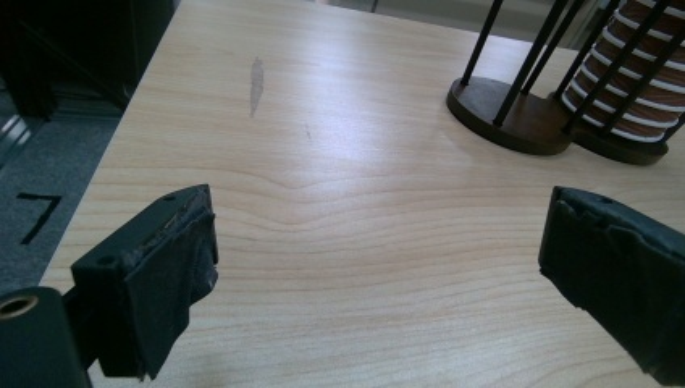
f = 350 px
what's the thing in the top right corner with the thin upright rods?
a rack holding stacked cups
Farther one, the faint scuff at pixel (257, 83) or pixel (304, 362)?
The faint scuff at pixel (257, 83), by depth.
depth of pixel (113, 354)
Approximately 63 millimetres.
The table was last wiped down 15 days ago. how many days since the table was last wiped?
It was last wiped 15 days ago.
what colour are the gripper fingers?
black
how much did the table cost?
Can't tell the table's price from the photo.
